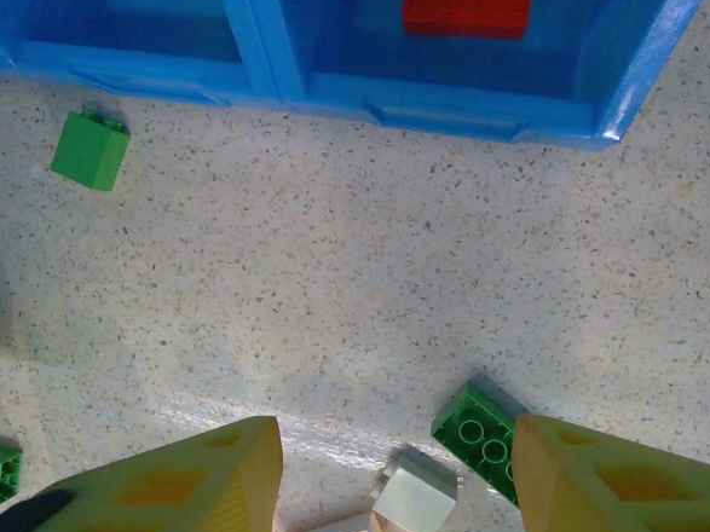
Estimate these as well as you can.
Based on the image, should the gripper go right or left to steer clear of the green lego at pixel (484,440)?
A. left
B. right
A. left
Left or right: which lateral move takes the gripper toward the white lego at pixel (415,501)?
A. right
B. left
A. right
